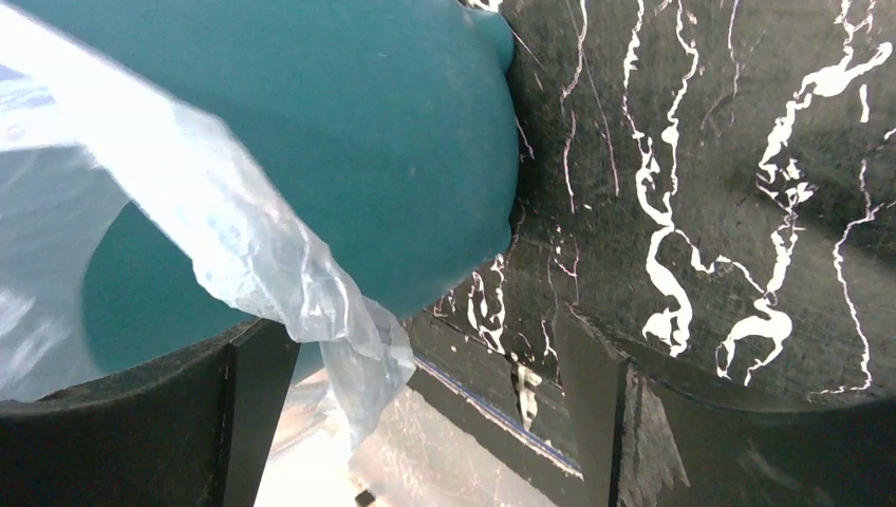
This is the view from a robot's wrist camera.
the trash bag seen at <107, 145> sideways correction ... 2.9in left.
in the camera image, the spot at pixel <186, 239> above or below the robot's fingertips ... Above.
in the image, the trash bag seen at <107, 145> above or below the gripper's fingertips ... Above.
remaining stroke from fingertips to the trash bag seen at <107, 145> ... 0.4in.
